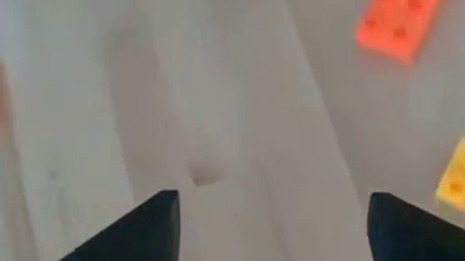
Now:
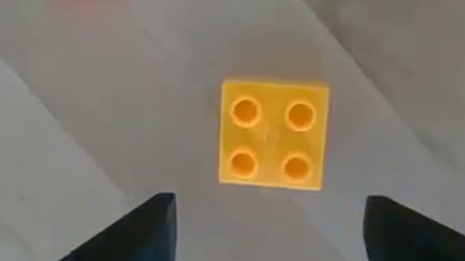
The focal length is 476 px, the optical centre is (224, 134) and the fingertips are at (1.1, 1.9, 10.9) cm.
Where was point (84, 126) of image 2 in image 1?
[350, 137]
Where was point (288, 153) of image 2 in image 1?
out of view
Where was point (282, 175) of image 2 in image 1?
out of view
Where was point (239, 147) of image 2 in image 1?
[459, 177]
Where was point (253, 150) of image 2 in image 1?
out of view
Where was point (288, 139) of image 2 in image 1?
out of view
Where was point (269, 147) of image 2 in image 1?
out of view
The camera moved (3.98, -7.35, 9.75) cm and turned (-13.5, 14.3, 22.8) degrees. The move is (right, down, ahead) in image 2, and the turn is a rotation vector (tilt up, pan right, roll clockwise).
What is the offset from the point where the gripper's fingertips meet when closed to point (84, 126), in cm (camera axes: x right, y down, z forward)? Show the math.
Same point in image 1: (350, 137)
Lens distortion: small
Without the rotation = (350, 137) rotated by (13.5, -14.3, -22.8) degrees = (202, 1)
Disparity in y = 1 - 126 = -125 px
Pixels from centre = 1 - 134 = -133 px
Depth = (focal length * move down - pixels from centre * move ahead) / disparity = (476 * (-7.35) - (-133) * 9.75) / (-125) = (-3498.6 - (-1296.75)) / (-125) = -2201.85 / (-125) = 17.6 cm
Right of the camera = (x - centre x) * depth / focal length = (84 - 224) * 17.6 / 476 = -5.2 cm
Down from the camera = (y - centre y) * depth / focal length = (126 - 134) * 17.6 / 476 = -0.3 cm
From the fingertips = (right, down, depth) - fingertips = (-5.2, -0.3, 17.6) - (1.1, 1.9, 10.9) = (-6.3, -2.2, 6.7) cm
Between the fingers? no
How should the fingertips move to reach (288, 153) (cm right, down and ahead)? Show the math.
Same point in image 1: out of view, so can't triangulate
Depth ≈ 15.1 cm
Right of the camera = (x - centre x) * depth / focal length = (288 - 224) * 15.1 / 476 = 2.0 cm
Down from the camera = (y - centre y) * depth / focal length = (153 - 134) * 15.1 / 476 = 0.6 cm
From the fingertips = (right, down, depth) - fingertips = (2.0, 0.6, 15.1) - (1.1, 1.9, 10.9) = (0.9, -1.3, 4.2) cm
Between the fingers? no
